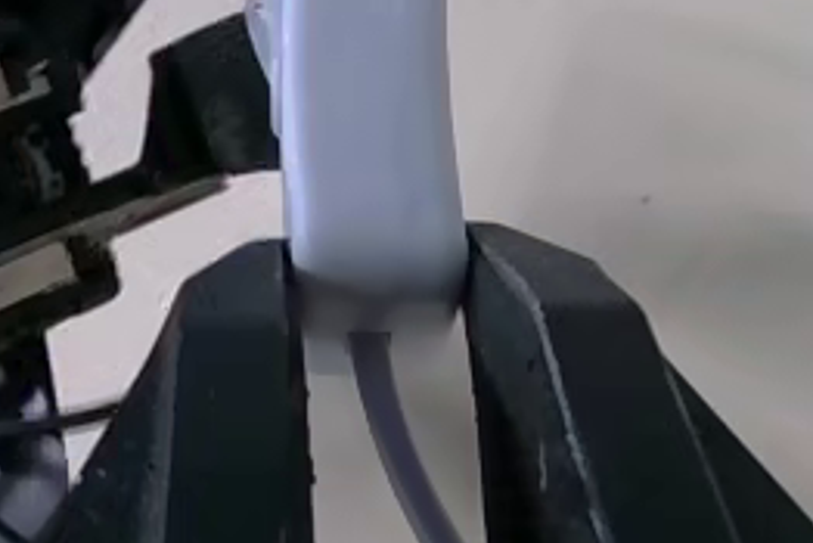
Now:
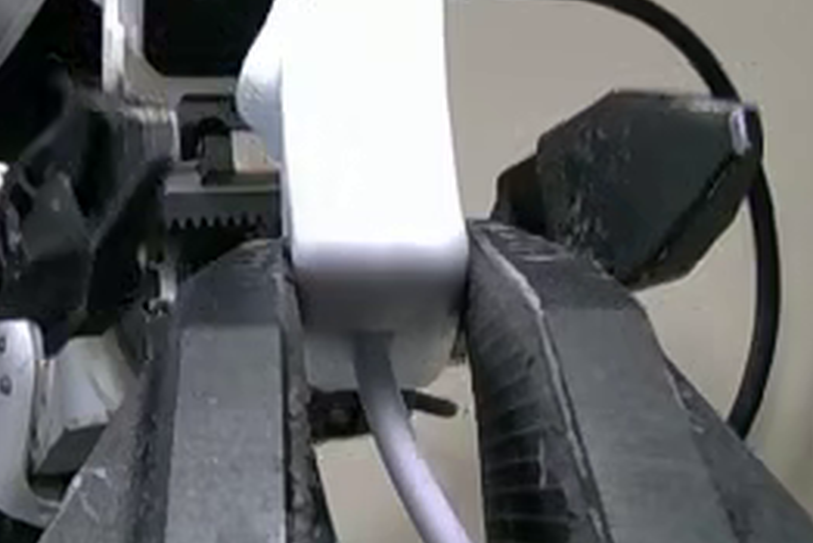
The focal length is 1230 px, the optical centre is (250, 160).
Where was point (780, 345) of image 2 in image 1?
hidden
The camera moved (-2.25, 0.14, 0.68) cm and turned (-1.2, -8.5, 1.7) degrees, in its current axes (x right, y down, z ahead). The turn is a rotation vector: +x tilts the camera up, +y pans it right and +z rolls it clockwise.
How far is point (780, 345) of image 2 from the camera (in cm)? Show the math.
In image 1: hidden, so can't triangulate
Estimated depth ≈ 28.9 cm
